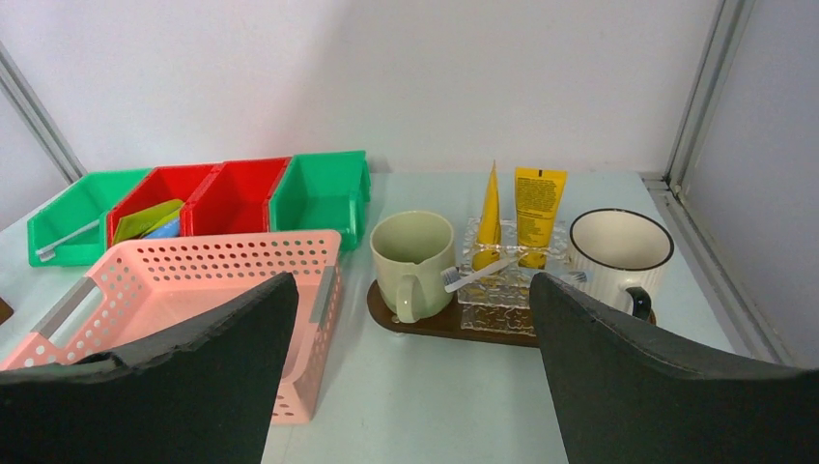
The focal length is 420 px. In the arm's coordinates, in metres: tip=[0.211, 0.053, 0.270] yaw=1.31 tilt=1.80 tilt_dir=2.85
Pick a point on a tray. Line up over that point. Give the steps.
Tray: pixel (430, 322)
Where the gripper would land: below the picture
Offset right in the picture ≈ -0.011 m
Offset up in the picture ≈ 0.190 m
Picture right, in the arm's axes = (cos(yaw), sin(yaw)) = (cos(1.31), sin(1.31)) = (0.258, 0.966)
Picture up, in the arm's axes = (-sin(yaw), cos(yaw)) = (-0.966, 0.258)
Move = offset right * picture right + offset up * picture up = -0.011 * (0.258, 0.966) + 0.190 * (-0.966, 0.258) = (-0.186, 0.038) m
Goal = tip + move = (0.211, 0.053) + (-0.186, 0.038) = (0.025, 0.091) m
Distance to move = sqrt((-0.186)^2 + 0.038^2) = 0.190 m
Lined up before the move (within 0.02 m)? 0.190 >= 0.02, so no
